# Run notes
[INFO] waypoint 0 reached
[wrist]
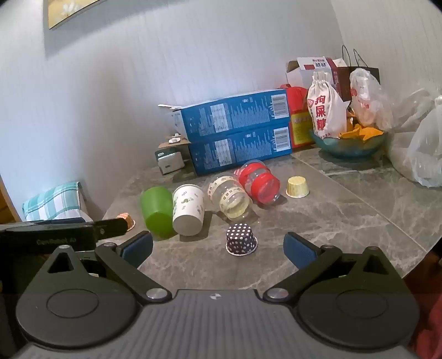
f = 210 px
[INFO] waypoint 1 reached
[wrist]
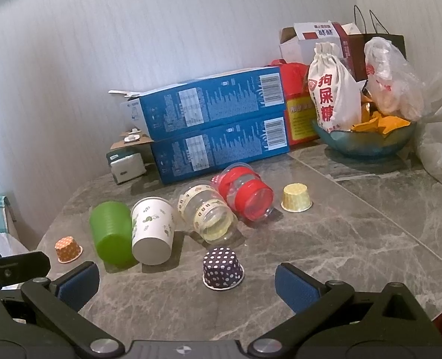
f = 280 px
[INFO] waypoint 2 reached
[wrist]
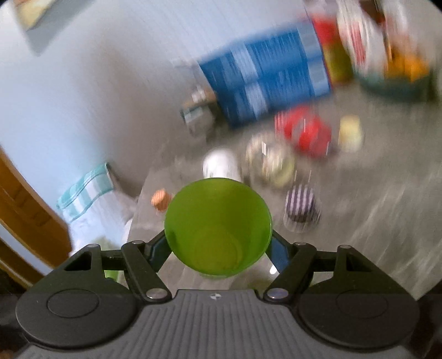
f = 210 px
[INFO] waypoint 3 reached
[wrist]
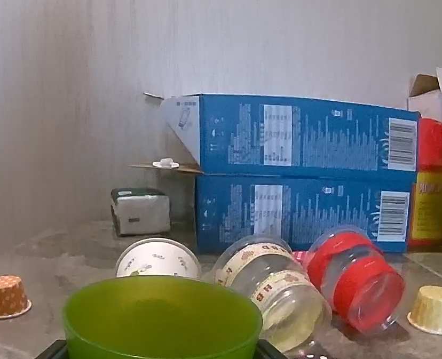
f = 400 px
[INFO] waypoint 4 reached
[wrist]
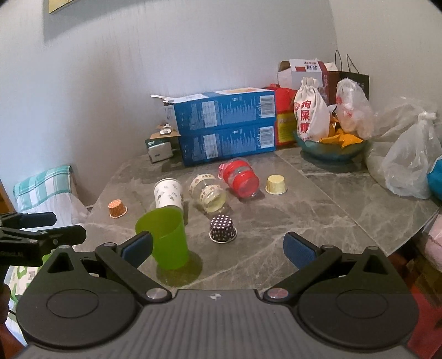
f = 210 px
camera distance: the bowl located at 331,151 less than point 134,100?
yes
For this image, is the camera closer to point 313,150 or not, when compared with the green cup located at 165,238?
no
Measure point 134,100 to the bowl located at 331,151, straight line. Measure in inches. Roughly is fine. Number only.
29
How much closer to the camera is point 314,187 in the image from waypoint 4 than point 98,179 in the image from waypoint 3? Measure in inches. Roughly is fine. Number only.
12
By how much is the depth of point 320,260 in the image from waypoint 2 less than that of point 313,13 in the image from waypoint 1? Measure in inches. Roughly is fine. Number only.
28
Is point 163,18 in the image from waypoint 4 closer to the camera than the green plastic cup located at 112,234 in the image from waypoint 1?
no
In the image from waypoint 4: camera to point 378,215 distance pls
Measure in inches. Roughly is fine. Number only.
12
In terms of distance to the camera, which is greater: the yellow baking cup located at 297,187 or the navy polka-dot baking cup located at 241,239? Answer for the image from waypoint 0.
yellow baking cup
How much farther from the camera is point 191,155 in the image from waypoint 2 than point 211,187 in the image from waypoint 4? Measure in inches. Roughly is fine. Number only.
6
